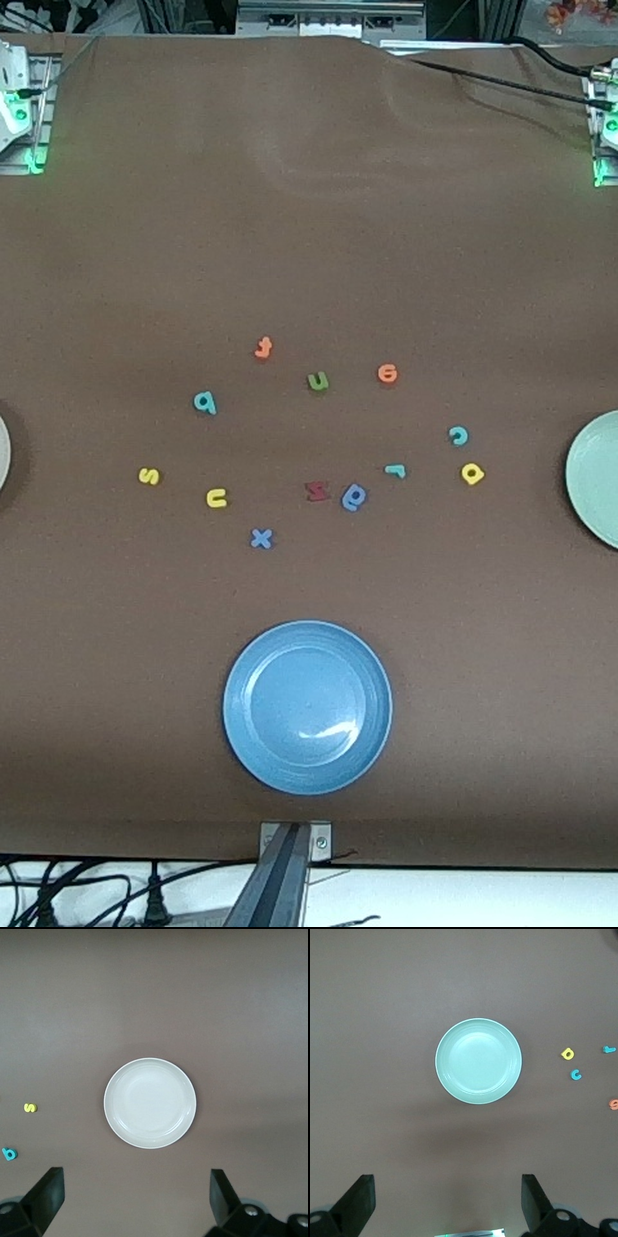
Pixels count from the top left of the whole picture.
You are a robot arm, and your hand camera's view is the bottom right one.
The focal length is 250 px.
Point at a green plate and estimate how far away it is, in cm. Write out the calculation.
Pixel: (478, 1060)
Endpoints: (447, 1091), (509, 1030)
Size in the image = √((509 - 447)² + (1091 - 1030)²) = 87 px
Real size ≈ 19.8 cm
Depth = focal length × real size / size in the image = 250 × 19.8 / 87 = 56.9 cm
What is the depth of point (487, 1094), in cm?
59.5
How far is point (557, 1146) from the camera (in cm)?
63.2
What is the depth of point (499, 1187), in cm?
65.3
